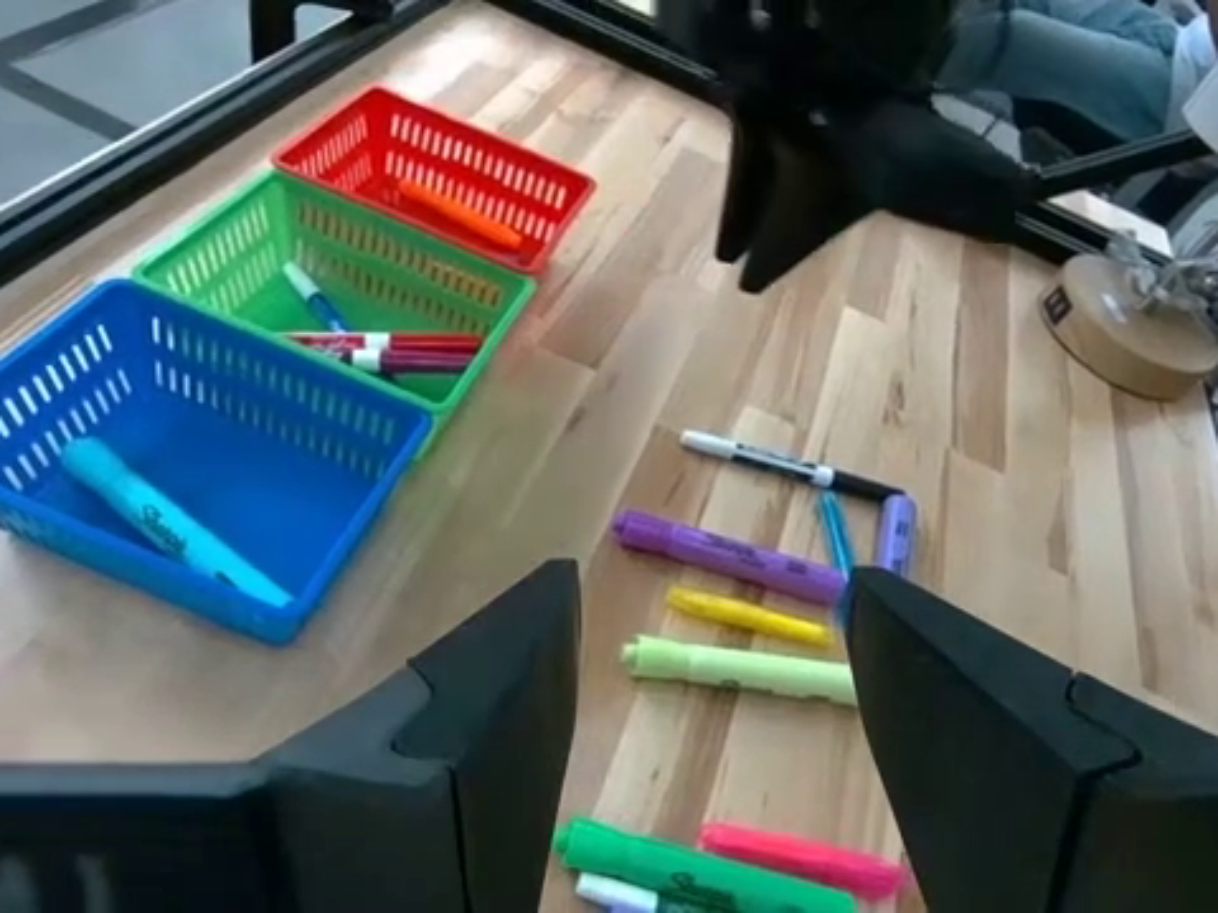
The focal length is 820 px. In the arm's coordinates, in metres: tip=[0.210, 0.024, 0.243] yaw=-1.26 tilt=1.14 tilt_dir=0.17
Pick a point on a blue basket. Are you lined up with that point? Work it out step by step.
Blue basket: at (13, 455)
Going straight down, the gripper lands: below the image
Gap right in the image ≈ -0.216 m
Gap up in the image ≈ 0.165 m
Image right, in the arm's axes = (cos(yaw), sin(yaw)) = (cos(-1.26), sin(-1.26)) = (0.306, -0.952)
Image up, in the arm's axes = (-sin(yaw), cos(yaw)) = (0.952, 0.306)
Move = gap right * image right + gap up * image up = -0.216 * (0.306, -0.952) + 0.165 * (0.952, 0.306) = (0.091, 0.256) m
Target = tip + move = (0.210, 0.024) + (0.091, 0.256) = (0.301, 0.280) m
Distance to move = sqrt(0.091^2 + 0.256^2) = 0.272 m
Lined up (within 0.02 m)? 0.272 >= 0.02, so no
